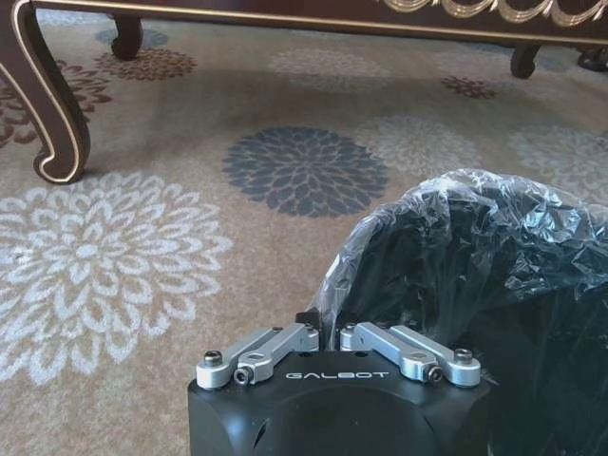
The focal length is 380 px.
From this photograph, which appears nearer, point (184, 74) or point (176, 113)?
point (176, 113)

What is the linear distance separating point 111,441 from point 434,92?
1330mm

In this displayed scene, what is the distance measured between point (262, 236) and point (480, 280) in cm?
48.3

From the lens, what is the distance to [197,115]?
0.99m

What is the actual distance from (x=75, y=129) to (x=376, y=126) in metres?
0.74

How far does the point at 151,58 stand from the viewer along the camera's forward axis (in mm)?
1254

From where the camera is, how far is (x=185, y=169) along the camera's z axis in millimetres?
802

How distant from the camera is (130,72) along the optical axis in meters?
1.15

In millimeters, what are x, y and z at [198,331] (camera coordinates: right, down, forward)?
(-150, 136, 521)

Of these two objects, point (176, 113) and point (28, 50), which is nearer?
point (28, 50)

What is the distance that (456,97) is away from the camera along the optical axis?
129.8 centimetres

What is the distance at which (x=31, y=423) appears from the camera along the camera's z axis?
0.41m

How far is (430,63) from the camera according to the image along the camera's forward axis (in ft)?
5.11

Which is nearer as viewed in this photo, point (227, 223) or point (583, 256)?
point (583, 256)

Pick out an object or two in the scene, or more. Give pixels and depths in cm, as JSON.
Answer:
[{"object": "bin", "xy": [494, 286], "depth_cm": 23.0}]

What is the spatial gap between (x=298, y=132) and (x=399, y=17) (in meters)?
0.40

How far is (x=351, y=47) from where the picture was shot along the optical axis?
1609 mm

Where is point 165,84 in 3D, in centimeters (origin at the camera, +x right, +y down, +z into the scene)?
(-41.9, -44.7, 111.2)
